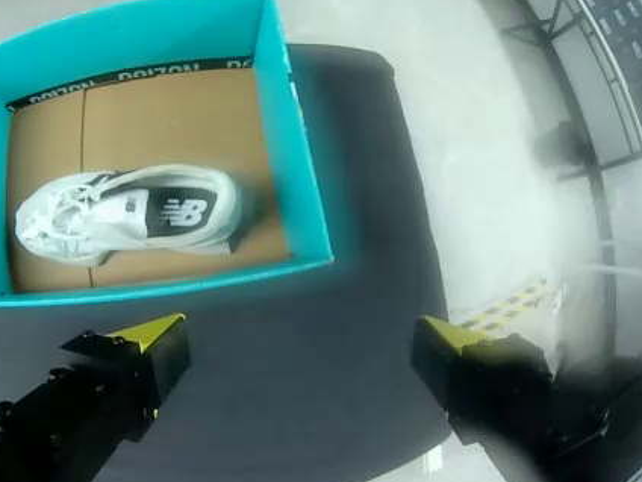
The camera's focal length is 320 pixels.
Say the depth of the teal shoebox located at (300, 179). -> 27.9 cm
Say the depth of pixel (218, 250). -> 36.3 cm
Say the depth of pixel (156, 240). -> 27.5 cm
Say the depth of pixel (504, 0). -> 177.6 cm
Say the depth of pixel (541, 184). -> 163.3 cm
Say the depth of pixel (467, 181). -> 145.0 cm
